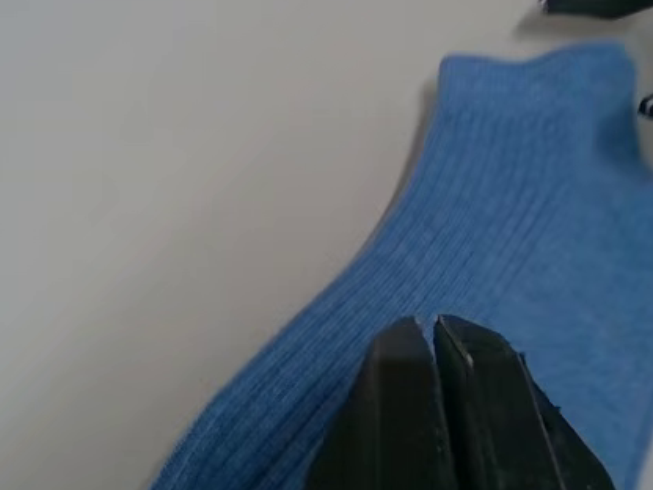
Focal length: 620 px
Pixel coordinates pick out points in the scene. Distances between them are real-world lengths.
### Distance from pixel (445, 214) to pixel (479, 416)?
approximately 89 mm

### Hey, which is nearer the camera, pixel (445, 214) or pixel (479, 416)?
pixel (479, 416)

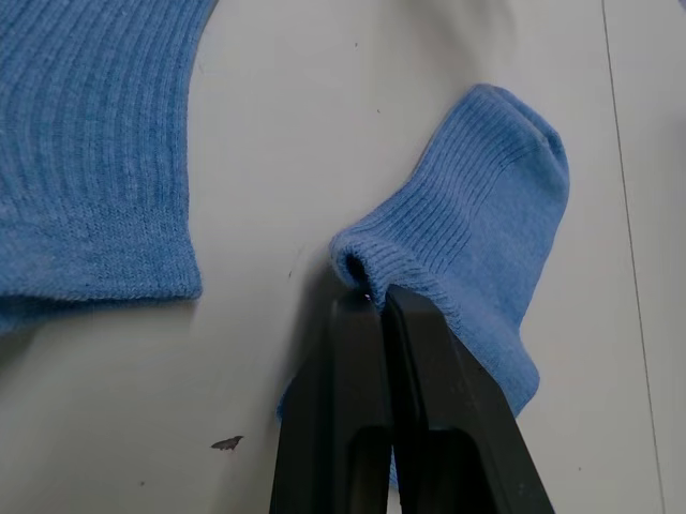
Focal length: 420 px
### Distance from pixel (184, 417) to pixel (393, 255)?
approximately 62 mm

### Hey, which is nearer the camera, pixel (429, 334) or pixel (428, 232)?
pixel (429, 334)

